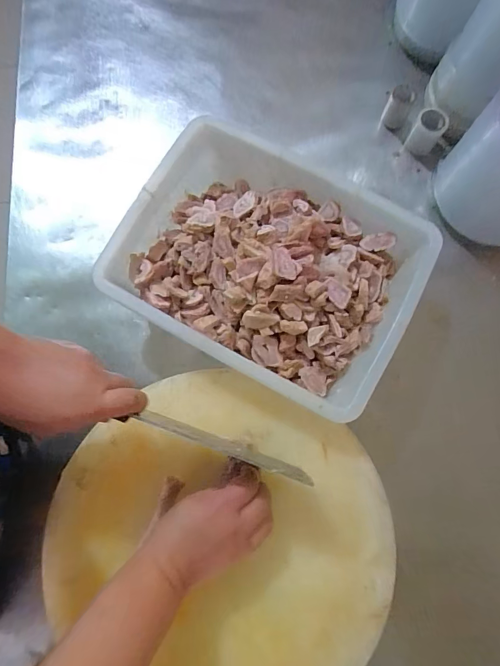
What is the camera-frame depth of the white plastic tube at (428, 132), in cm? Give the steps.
Opposite edges: (440, 110), (411, 154)
Real size across the line of sight ≈ 8.5 cm
Apparent size = √((440 − 411)² + (154 − 110)²) = 53 px
Focal length ≈ 380 px
Distance = focal length × real size ÷ apparent size = 380 × 8.5 ÷ 53 = 60.9 cm
